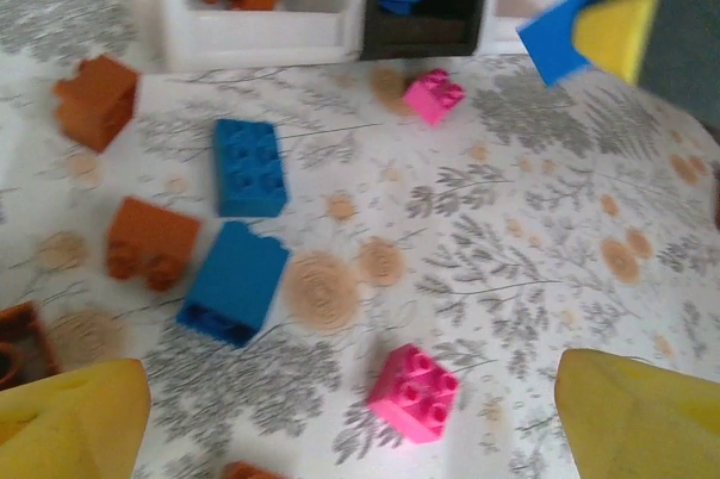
### As the camera sees it, on which side, left or right, is the pink brick at 414,392 free to be touched without a sideways swipe also catching the dark brown lego at 95,106?
right

### The arm must reach the dark brown lego at 95,106, starting from the pink brick at 414,392; which direction across the image is that, left or right?
left

### Starting from the centre of the picture, which direction leads toward the blue brick at 228,299, left or right?
left

